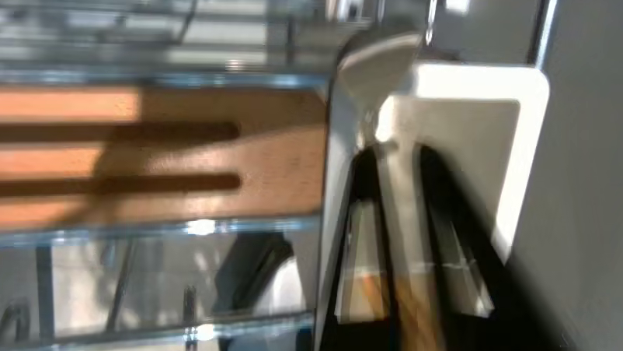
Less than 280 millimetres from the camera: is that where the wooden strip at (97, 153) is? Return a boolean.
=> True
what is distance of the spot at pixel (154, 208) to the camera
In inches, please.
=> Close to 6.9 inches.
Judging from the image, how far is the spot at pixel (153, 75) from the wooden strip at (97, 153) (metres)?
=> About 0.030 metres.
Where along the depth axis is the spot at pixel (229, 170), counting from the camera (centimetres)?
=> About 17.6 centimetres from the camera.
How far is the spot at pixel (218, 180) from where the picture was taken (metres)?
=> Its depth is about 0.177 metres.
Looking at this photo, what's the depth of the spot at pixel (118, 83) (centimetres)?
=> Close to 15.8 centimetres.
